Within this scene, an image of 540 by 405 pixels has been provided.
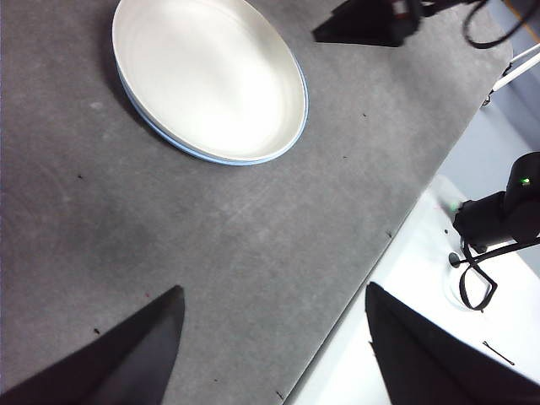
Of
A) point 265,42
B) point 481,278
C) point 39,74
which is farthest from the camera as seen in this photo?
point 481,278

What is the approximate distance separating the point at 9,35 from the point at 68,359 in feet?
1.151

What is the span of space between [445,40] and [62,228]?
664mm

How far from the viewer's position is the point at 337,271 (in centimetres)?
40.4

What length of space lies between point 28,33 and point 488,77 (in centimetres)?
71.2

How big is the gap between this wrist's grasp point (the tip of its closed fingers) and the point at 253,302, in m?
0.234

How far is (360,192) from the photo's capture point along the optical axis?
0.457 metres

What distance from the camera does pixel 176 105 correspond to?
371 millimetres

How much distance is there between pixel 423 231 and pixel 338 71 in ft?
0.779

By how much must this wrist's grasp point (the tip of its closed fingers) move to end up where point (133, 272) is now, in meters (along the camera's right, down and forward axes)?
(-0.115, 0.027, 0.185)

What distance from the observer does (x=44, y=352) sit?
0.866 feet

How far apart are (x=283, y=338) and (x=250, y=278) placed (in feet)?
0.203

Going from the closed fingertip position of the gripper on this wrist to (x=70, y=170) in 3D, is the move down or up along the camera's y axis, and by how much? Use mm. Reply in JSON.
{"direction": "up", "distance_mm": 56}

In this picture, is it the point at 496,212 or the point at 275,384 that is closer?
the point at 275,384

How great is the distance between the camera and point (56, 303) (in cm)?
27.7

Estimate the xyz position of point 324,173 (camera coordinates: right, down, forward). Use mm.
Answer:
(56, -34, 442)

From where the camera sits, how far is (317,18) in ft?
1.738

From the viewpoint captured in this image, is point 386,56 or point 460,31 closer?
point 386,56

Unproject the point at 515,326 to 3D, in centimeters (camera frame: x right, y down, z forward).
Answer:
(31.4, 16.3, 50.4)

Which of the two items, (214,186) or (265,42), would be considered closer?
(214,186)

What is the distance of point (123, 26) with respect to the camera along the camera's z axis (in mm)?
355

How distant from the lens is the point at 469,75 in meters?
0.671

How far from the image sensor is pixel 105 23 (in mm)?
371

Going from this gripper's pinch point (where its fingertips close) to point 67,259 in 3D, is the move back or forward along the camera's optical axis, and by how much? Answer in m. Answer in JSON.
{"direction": "forward", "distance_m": 0.166}

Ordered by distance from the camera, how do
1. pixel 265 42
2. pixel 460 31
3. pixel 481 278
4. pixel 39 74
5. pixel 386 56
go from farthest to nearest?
pixel 460 31 → pixel 386 56 → pixel 481 278 → pixel 265 42 → pixel 39 74

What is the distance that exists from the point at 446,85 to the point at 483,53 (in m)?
0.174

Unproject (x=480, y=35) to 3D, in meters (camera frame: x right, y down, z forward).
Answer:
(0.393, -0.322, 0.742)
